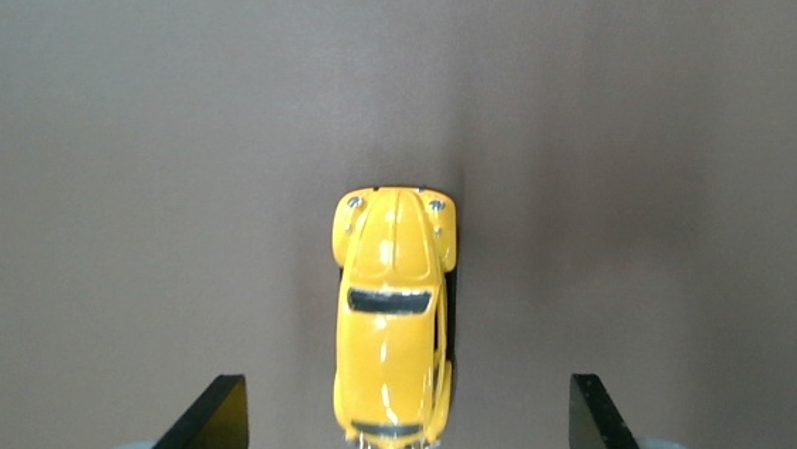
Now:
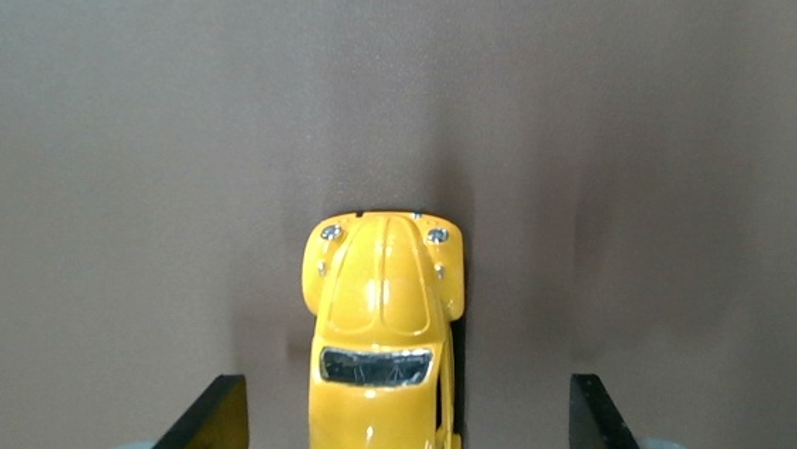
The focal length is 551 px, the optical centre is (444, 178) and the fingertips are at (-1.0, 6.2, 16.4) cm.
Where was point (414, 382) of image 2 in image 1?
[418, 312]
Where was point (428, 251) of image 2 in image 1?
[429, 217]
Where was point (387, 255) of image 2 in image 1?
[398, 220]
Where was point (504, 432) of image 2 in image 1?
[486, 362]
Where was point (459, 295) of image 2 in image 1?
[452, 251]
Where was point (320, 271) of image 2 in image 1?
[347, 231]
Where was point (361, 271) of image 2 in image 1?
[378, 232]
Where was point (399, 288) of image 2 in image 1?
[407, 245]
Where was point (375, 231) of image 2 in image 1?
[389, 202]
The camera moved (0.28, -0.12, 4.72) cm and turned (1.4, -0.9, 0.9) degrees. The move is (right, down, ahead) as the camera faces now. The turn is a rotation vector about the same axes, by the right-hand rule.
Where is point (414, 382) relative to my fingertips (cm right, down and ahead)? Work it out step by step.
Match in image 1: (418, 312)
Lens distortion: small
Corrected for the turn = (418, 312) rotated by (-1.4, 0.9, -0.9) degrees = (429, 327)
Parallax in y = 327 - 382 = -55 px
Pixels from centre = 327 - 178 = 149 px
Depth = (focal length × move down - pixels from centre × move ahead) / parallax = (551 × (-0.12) - 149 × 4.72) / (-55) = (-66.12 - 703.28) / (-55) = -769.4 / (-55) = 14.0 cm
Right of the camera = (x - centre x) × depth / focal length = (414 - 444) × 14.0 / 551 = -0.8 cm
Down from the camera = (y - centre y) × depth / focal length = (382 - 178) × 14.0 / 551 = 5.2 cm
Offset = (right, down, depth) - fingertips = (-0.8, 5.2, 14.0) - (-1.0, 6.2, 16.4) = (0.2, -1.0, -2.4) cm
Between the fingers? maybe
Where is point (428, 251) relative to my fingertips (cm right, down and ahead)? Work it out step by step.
Match in image 1: (429, 217)
Lens distortion: small
Corrected for the turn = (429, 217) rotated by (-1.4, 0.9, -0.9) degrees = (438, 231)
Parallax in y = 231 - 251 = -20 px
Pixels from centre = 231 - 178 = 53 px
Depth = (focal length × move down - pixels from centre × move ahead) / parallax = (551 × (-0.12) - 53 × 4.72) / (-20) = (-66.12 - 250.16) / (-20) = -316.28 / (-20) = 15.8 cm
Right of the camera = (x - centre x) × depth / focal length = (428 - 444) × 15.8 / 551 = -0.5 cm
Down from the camera = (y - centre y) × depth / focal length = (251 - 178) × 15.8 / 551 = 2.1 cm
Offset = (right, down, depth) - fingertips = (-0.5, 2.1, 15.8) - (-1.0, 6.2, 16.4) = (0.5, -4.1, -0.6) cm
Between the fingers? no
